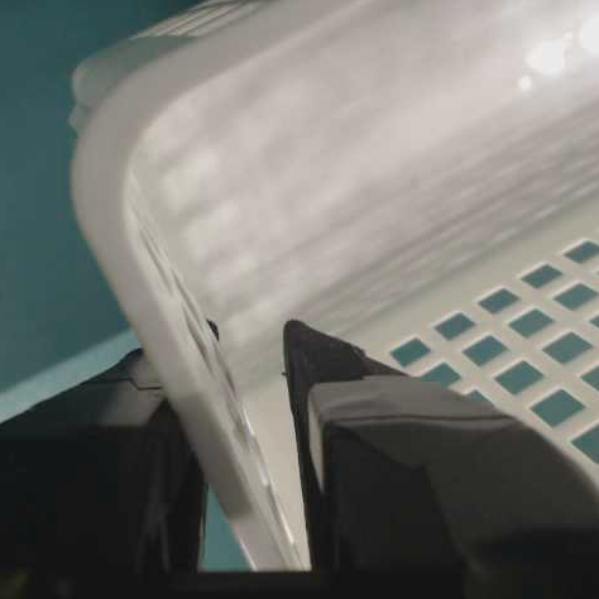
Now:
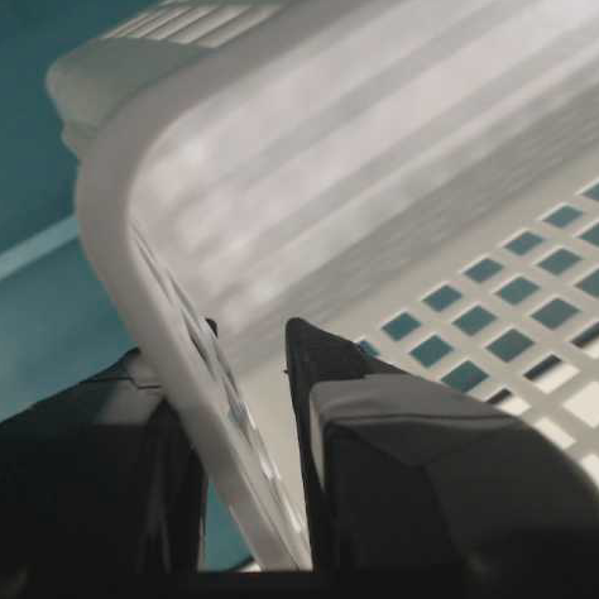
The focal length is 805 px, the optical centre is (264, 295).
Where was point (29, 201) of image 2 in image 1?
[86, 293]
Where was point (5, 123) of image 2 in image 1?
[57, 165]
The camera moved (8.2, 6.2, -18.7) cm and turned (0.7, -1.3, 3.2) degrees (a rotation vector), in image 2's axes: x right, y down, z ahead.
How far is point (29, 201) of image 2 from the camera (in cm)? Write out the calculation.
Same point in image 1: (86, 293)
Lens distortion: small
With the camera's turn undone = (86, 293) rotated by (-0.7, 1.3, -3.2) degrees = (105, 312)
Shift in y = 312 - 201 = 111 px
Pixels from centre = 312 - 295 = 17 px
Depth = (focal length × move down - pixels from centre × move ahead) / shift = (805 × 6.2 - 17 × (-18.7)) / 111 = (4991 - (-317.9)) / 111 = 5308.9 / 111 = 47.8 cm
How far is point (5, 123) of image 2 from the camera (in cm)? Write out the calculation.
Same point in image 1: (57, 165)
Lens distortion: small
With the camera's turn undone = (57, 165) rotated by (-0.7, 1.3, -3.2) degrees = (70, 187)
Shift in x = 70 - 5 = 65 px
Pixels from centre = 70 - 264 = -194 px
Depth = (focal length × move right - pixels from centre × move ahead) / shift = (805 × 8.2 - (-194) × (-18.7)) / 65 = (6601 - 3627.8) / 65 = 2973.2 / 65 = 45.7 cm
